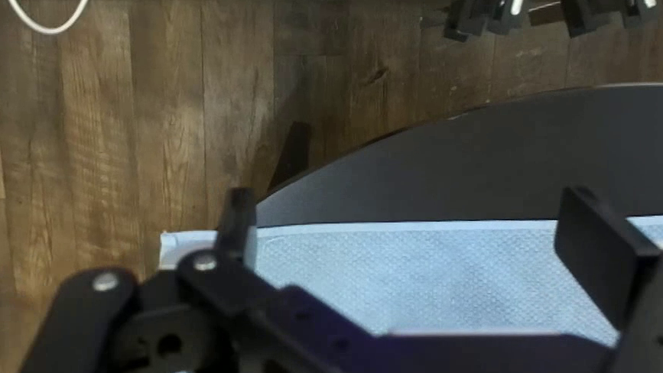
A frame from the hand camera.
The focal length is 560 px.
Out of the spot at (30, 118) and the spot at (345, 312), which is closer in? spot at (345, 312)
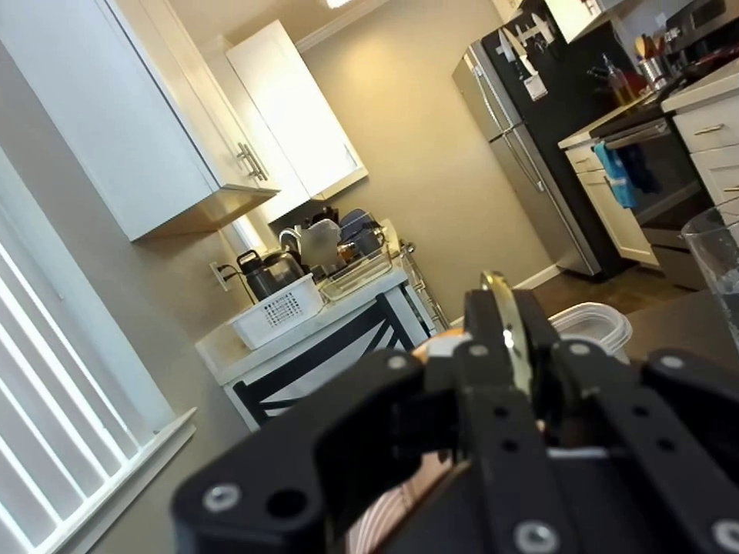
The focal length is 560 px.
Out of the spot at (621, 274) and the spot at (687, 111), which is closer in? spot at (687, 111)
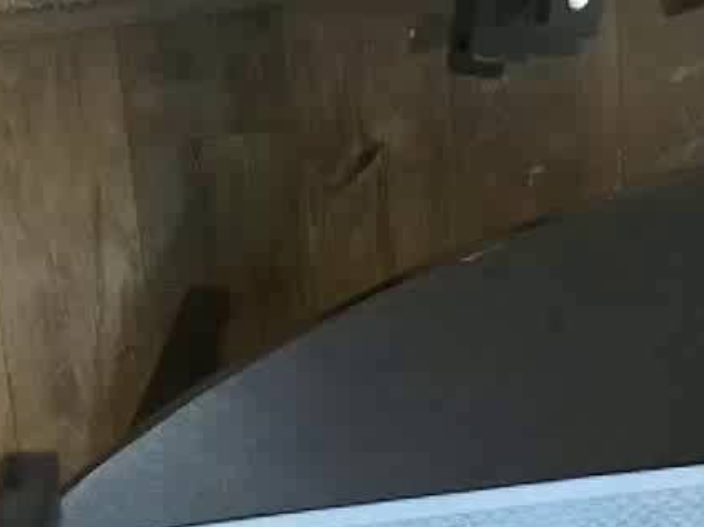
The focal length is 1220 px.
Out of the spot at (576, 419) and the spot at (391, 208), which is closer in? spot at (576, 419)
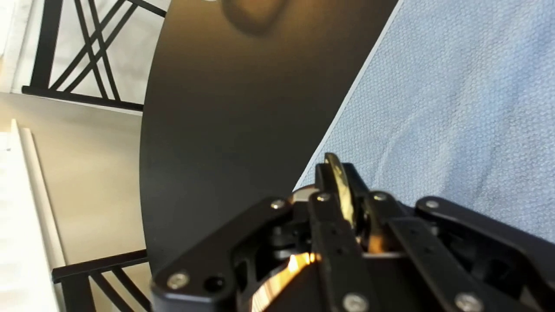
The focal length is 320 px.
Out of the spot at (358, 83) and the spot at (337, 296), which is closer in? spot at (337, 296)
